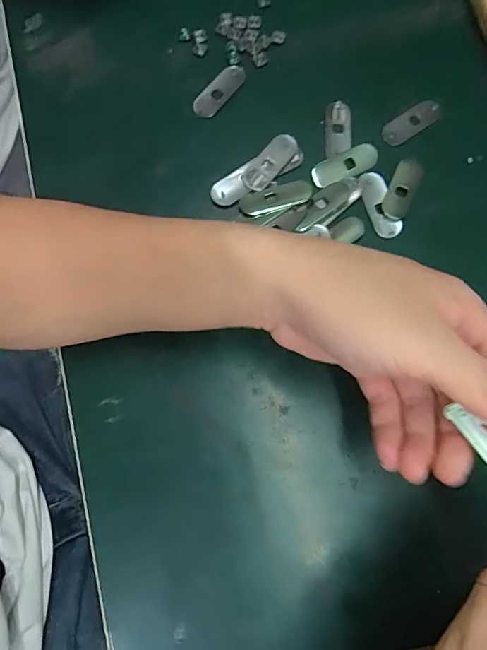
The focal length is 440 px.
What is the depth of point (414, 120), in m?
0.323
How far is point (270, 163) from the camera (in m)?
0.311
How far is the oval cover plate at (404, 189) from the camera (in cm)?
31.0
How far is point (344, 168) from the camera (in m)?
0.312
